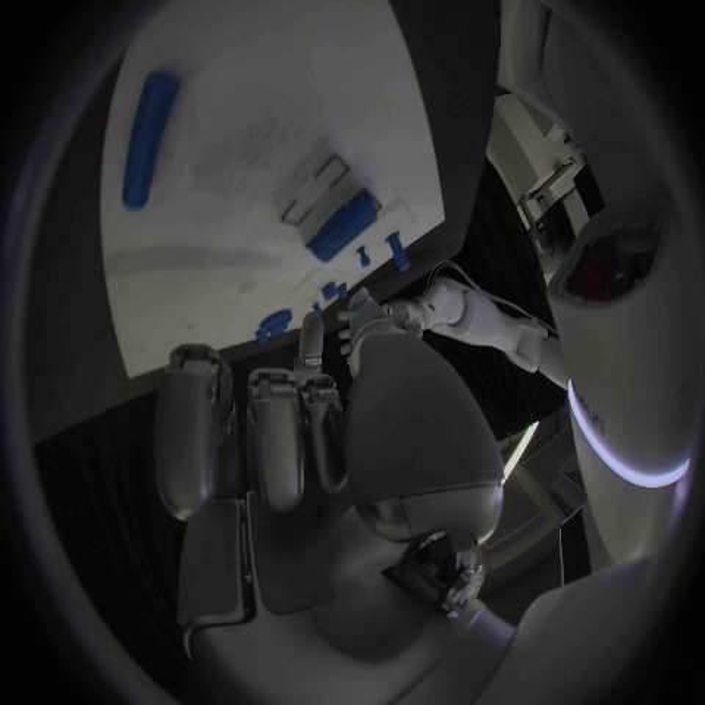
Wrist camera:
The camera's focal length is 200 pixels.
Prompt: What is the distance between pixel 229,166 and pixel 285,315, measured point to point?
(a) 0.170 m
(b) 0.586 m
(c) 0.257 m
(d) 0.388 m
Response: (c) 0.257 m

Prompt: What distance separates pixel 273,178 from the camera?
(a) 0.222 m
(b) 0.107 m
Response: (b) 0.107 m

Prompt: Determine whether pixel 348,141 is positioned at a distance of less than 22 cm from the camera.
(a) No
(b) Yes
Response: (b) Yes

